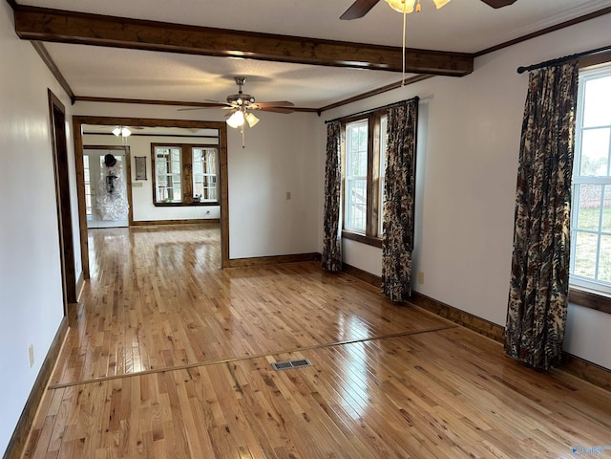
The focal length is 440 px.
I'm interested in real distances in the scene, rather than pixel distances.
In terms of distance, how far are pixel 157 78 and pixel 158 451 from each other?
3.82 m

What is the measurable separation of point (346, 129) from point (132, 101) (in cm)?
307

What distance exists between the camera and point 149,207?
39.4ft

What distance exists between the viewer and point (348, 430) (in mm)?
2521

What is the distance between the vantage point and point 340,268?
657cm

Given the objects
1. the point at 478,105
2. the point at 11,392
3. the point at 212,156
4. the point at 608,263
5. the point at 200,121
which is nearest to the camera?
the point at 11,392

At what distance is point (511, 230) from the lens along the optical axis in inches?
143

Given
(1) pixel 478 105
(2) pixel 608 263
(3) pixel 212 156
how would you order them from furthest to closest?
1. (3) pixel 212 156
2. (1) pixel 478 105
3. (2) pixel 608 263

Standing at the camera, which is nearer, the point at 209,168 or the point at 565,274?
the point at 565,274

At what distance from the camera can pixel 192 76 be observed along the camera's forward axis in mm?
4645

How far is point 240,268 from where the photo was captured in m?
6.92

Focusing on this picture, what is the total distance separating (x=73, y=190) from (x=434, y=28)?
463 centimetres

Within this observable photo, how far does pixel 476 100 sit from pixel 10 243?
374 centimetres

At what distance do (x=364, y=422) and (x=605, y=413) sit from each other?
1.50 m

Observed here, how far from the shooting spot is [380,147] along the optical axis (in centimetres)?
561

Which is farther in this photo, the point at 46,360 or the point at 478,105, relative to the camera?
the point at 478,105

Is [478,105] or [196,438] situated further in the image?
[478,105]

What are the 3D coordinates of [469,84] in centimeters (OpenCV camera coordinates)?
(151, -133, 403)

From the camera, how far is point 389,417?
2.66 m

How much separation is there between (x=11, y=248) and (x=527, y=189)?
137 inches

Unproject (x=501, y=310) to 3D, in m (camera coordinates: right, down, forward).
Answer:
(1.69, 0.69, 3.76)

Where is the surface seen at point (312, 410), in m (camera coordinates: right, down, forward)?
(0.04, 1.13, 2.74)

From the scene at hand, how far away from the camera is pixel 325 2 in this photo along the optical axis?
8.84 feet
